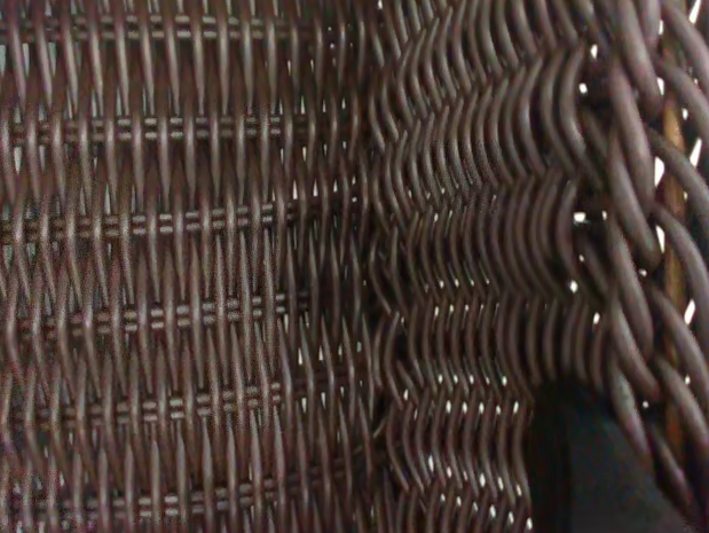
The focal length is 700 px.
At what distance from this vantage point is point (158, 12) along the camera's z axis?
0.680 feet

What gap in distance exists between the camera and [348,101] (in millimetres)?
214

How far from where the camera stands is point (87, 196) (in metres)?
0.206

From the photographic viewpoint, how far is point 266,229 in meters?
0.212

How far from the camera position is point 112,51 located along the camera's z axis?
0.676 ft

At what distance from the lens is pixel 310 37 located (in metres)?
0.213

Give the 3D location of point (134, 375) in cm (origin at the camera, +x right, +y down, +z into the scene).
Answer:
(-6.5, 3.2, 20.9)

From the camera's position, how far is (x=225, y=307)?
21.0 centimetres

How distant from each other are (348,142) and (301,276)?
0.043 metres

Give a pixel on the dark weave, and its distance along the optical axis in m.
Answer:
[215, 268], 0.211 m

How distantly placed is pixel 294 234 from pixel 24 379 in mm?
88

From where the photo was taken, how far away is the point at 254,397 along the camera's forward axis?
211 millimetres

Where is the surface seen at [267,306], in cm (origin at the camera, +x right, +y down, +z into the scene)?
(-2.6, 1.2, 21.2)

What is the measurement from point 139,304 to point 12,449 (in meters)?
0.054

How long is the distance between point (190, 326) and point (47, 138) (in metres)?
0.067
